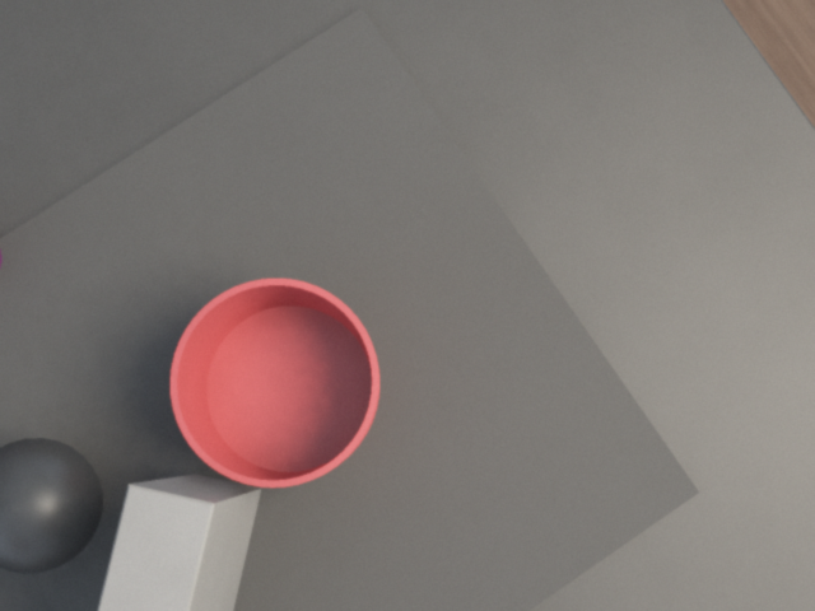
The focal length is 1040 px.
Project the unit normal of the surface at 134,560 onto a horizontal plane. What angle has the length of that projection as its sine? ~0°
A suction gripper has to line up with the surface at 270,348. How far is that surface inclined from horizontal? ~0°
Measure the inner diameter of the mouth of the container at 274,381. ~3.0 in
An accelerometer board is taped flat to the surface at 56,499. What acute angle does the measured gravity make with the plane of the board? ~53°
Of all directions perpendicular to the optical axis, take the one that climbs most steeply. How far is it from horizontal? ~7°
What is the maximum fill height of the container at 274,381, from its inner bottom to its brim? ~2.0 in
